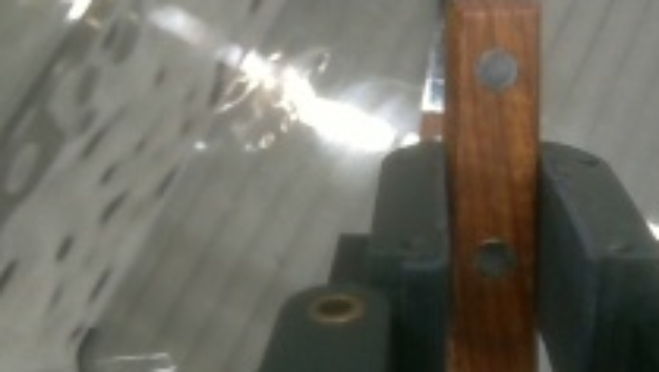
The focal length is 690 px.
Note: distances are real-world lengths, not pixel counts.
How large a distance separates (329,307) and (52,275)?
11.8cm

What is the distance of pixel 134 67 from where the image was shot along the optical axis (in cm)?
15.7

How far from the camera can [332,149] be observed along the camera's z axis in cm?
20.0

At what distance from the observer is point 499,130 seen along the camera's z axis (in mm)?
84

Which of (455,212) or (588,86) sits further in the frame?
(588,86)

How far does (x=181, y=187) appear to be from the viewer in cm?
20.4

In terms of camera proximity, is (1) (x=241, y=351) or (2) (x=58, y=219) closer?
(2) (x=58, y=219)

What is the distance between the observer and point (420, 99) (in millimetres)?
199

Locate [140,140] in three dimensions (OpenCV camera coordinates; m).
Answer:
(-0.046, -0.011, 0.177)

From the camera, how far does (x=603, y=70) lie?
19.4cm

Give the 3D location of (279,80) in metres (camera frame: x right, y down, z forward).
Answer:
(-0.014, -0.031, 0.206)

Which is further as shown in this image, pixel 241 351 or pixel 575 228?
pixel 241 351

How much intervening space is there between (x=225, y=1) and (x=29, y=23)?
48 mm

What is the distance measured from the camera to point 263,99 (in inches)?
8.08

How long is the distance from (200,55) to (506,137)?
117 mm

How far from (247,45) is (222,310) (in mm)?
77

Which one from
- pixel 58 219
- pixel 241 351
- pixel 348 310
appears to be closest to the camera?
pixel 348 310

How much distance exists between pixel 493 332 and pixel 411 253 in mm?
23

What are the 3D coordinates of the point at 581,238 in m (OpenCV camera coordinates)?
(0.027, 0.006, 0.071)

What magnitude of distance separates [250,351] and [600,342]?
0.136 metres

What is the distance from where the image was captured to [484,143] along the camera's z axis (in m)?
0.084

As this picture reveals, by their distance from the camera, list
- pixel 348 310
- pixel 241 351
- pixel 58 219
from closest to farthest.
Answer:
1. pixel 348 310
2. pixel 58 219
3. pixel 241 351

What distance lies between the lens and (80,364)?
0.199 m
